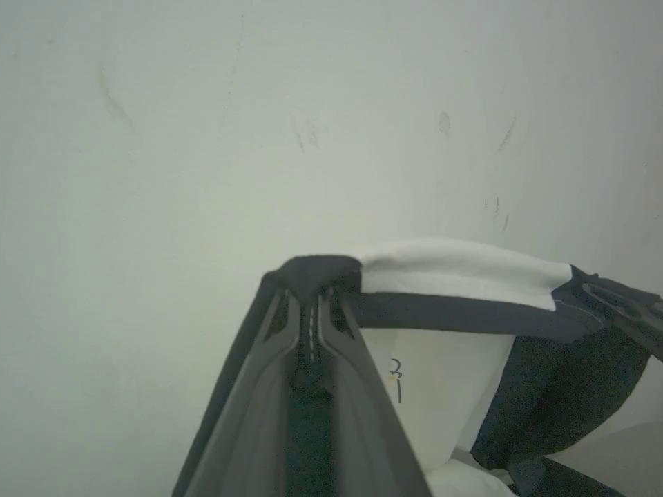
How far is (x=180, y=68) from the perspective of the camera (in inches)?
7.77

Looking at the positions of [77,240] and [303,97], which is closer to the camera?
[77,240]

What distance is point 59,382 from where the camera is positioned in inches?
7.27

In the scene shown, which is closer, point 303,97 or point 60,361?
point 60,361

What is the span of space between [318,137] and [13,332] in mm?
206

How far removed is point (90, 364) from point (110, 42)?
188mm

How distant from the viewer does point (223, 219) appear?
0.202 m

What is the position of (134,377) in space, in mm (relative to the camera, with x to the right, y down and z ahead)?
(-117, 77, 198)

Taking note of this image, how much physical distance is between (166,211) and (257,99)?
0.298ft

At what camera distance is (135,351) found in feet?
0.634

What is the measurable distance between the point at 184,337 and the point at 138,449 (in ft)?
0.291

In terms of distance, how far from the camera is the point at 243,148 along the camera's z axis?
0.206 m

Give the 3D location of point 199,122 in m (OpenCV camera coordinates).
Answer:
(-0.078, -0.075, 0.196)

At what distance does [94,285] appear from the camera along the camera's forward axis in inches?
6.82

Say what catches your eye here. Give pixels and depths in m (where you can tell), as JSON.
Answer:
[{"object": "wall", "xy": [86, 172], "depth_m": 0.162}, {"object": "garment", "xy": [460, 273]}]

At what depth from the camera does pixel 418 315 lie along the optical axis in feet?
0.467

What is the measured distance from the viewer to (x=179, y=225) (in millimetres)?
190
